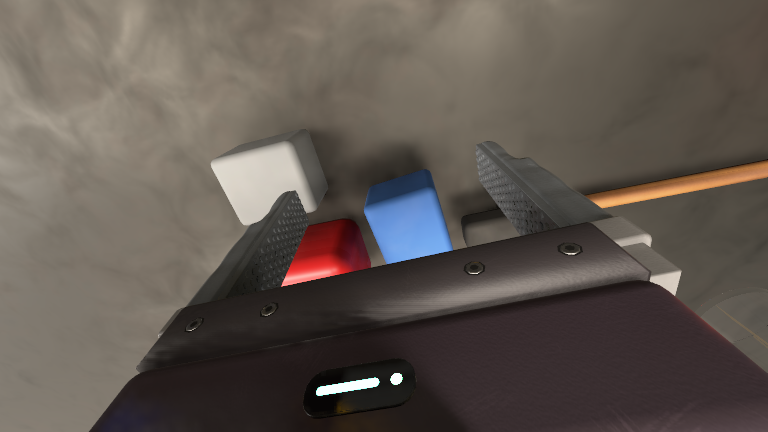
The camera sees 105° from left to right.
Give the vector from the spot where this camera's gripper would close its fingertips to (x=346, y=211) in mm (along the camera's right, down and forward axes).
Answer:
(-42, 14, 136)

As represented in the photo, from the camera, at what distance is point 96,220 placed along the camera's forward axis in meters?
0.343

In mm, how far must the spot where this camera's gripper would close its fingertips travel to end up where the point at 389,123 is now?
113

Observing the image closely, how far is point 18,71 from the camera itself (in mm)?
271

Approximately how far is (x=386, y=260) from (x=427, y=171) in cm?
9.3

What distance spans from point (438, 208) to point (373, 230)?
0.060m

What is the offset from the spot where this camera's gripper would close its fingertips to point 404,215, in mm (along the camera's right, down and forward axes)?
(16, 18, 73)

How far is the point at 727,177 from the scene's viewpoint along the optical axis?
0.268 metres

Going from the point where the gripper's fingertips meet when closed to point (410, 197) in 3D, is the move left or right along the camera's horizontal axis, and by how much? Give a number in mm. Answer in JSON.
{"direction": "right", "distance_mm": 20}

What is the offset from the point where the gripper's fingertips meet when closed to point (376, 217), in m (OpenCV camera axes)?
(-0.008, 0.020, 0.075)

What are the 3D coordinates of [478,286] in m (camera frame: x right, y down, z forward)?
(0.020, 0.015, 0.063)

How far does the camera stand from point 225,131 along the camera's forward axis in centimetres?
28.7

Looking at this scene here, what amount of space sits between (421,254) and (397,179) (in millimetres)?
75

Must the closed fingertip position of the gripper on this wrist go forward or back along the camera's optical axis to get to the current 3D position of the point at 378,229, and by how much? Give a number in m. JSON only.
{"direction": "forward", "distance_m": 0.081}

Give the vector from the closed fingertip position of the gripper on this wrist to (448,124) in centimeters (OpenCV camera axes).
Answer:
(5.7, -6.5, 8.9)

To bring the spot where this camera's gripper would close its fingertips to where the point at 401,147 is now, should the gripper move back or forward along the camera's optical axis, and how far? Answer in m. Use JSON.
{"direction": "forward", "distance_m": 0.101}

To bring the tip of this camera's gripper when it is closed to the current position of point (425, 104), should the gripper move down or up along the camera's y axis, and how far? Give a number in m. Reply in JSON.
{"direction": "up", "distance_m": 0.081}

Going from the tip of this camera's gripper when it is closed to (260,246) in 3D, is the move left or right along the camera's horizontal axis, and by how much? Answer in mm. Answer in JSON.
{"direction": "left", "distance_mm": 57}

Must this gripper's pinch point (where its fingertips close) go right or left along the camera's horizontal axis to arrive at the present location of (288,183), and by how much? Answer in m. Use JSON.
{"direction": "left", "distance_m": 0.081}

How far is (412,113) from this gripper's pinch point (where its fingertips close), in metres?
0.116
